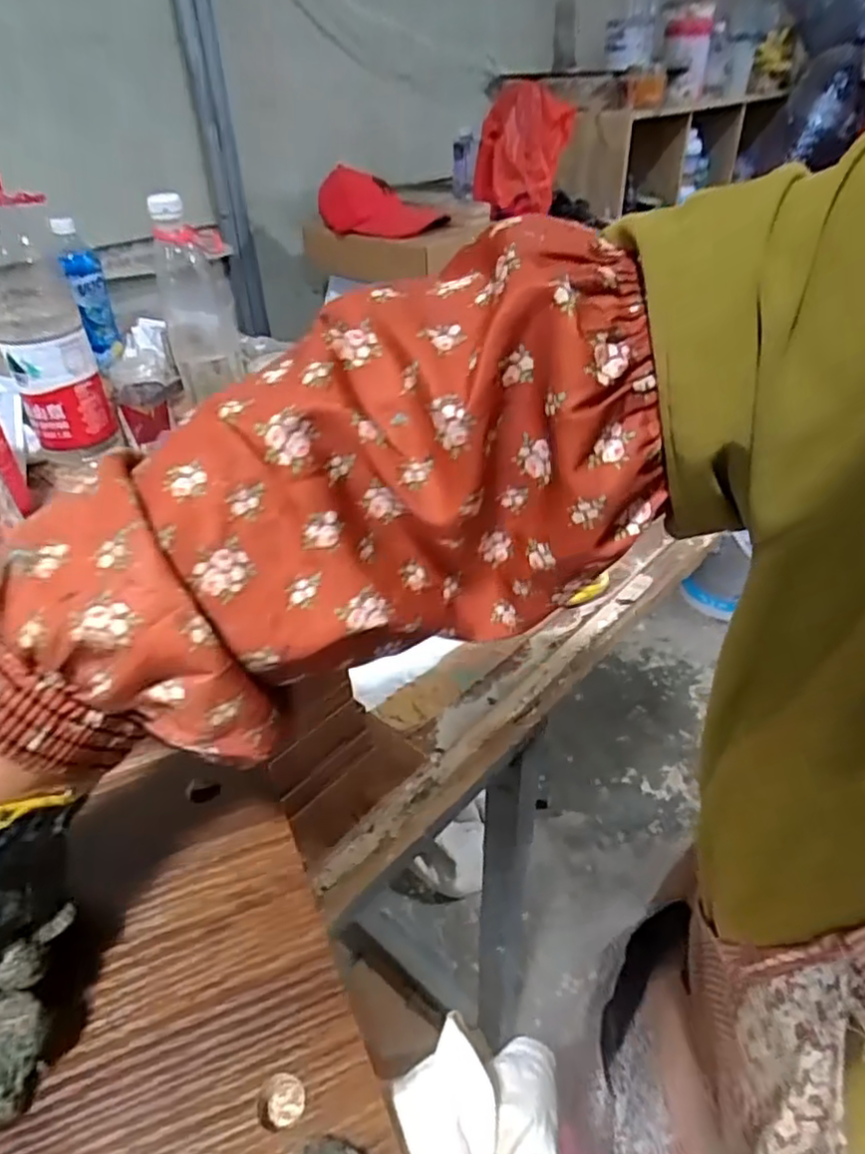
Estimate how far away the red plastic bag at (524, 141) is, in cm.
133.2
